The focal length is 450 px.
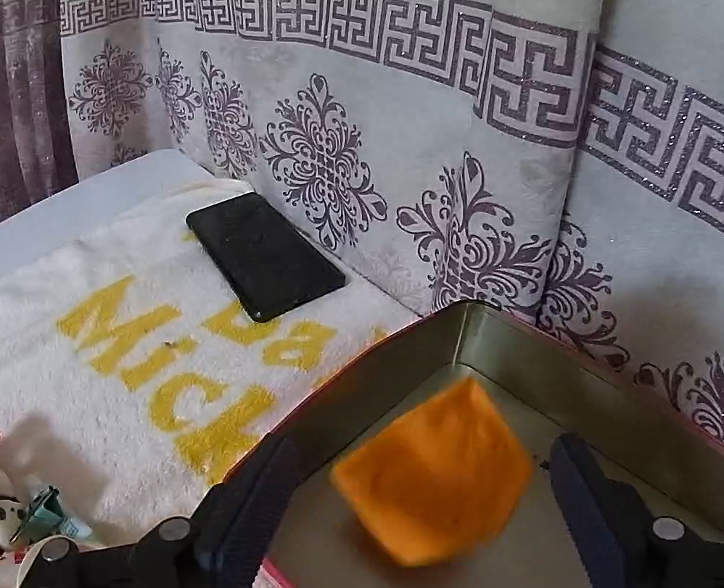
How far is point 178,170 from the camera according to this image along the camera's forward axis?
1.621 feet

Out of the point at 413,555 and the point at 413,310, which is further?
the point at 413,310

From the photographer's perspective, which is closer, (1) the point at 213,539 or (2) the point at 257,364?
(1) the point at 213,539

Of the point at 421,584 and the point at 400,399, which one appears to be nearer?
the point at 421,584

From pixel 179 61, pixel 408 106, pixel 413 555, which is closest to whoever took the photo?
pixel 413 555

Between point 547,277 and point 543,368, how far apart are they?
0.052 m

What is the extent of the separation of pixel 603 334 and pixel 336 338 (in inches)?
6.49

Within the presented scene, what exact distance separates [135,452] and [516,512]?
211mm

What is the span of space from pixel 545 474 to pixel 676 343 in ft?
0.330

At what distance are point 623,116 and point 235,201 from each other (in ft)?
1.130

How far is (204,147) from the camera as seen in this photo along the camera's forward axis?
468 millimetres

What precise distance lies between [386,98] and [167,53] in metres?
0.344

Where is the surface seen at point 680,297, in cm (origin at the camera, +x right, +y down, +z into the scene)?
(14.2, 0.0, 16.4)

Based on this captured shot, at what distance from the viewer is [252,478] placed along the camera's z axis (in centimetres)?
8.8

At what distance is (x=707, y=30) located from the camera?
0.352 ft

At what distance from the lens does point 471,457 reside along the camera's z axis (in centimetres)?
16.1

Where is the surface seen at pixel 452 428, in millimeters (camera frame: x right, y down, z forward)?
(35, 53, 166)

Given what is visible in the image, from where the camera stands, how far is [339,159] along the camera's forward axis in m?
0.303

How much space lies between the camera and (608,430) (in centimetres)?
21.5

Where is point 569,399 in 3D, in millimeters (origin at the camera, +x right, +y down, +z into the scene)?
(116, 60, 228)

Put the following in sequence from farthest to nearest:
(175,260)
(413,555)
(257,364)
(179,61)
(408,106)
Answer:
1. (179,61)
2. (175,260)
3. (257,364)
4. (408,106)
5. (413,555)

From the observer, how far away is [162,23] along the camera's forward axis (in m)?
0.401

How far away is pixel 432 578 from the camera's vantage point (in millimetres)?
175
